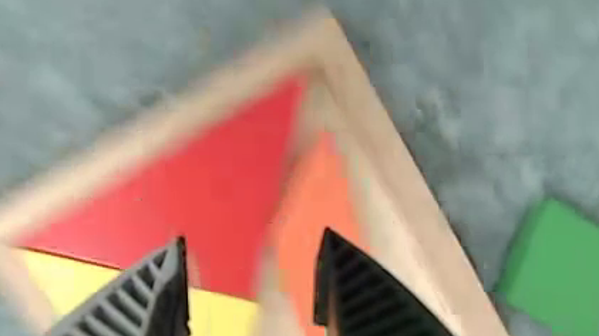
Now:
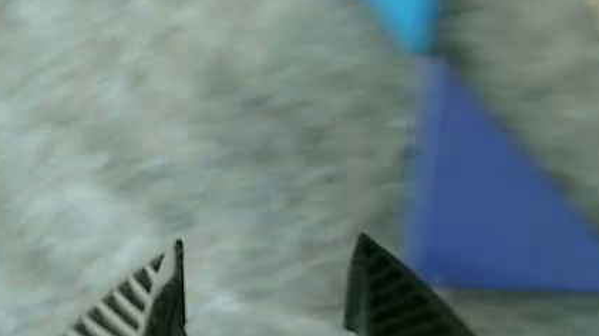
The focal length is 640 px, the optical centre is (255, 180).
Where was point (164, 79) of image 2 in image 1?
out of view
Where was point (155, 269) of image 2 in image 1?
on the gripper
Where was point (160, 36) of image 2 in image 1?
out of view
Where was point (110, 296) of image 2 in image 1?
on the gripper
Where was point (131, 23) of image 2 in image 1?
out of view
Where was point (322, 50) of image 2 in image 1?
out of view
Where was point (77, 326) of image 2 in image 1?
on the gripper
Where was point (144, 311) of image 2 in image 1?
on the gripper
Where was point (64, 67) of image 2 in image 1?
out of view
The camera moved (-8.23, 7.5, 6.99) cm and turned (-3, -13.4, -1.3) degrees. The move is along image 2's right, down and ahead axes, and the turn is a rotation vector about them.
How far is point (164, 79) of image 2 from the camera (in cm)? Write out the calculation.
Same point in image 1: out of view, so can't triangulate
Depth ≈ 14.1 cm
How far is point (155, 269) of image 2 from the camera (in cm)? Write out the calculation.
Same point in image 1: it moves with the camera, so can't triangulate
Depth ≈ 11.4 cm
